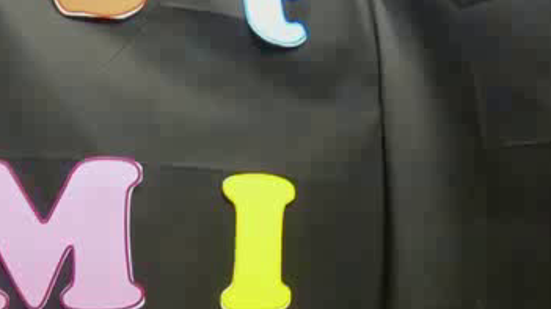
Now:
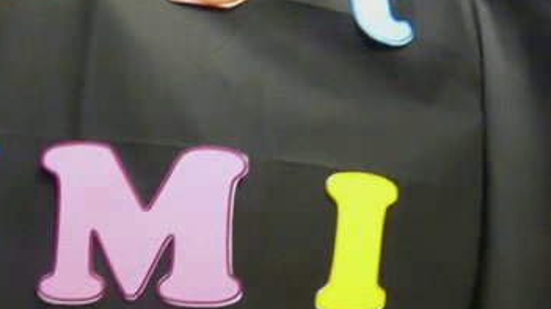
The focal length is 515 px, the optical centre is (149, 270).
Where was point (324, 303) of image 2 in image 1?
[229, 303]
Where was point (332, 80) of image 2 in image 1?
[225, 84]
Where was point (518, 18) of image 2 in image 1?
[415, 12]
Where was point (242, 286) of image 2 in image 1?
[144, 291]
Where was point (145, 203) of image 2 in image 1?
[42, 216]
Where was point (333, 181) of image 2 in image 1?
[229, 183]
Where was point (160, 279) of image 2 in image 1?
[63, 290]
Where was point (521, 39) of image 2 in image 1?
[418, 33]
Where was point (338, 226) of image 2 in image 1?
[237, 227]
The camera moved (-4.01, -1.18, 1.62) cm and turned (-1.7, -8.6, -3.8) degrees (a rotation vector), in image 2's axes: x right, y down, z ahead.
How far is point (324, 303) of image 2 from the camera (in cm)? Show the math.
In image 1: (229, 303)
Lens distortion: too large to triangulate
Depth by eye ≈ 98.3 cm
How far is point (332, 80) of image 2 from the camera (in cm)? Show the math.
In image 1: (225, 84)
Lens distortion: too large to triangulate
Depth by eye ≈ 97.2 cm
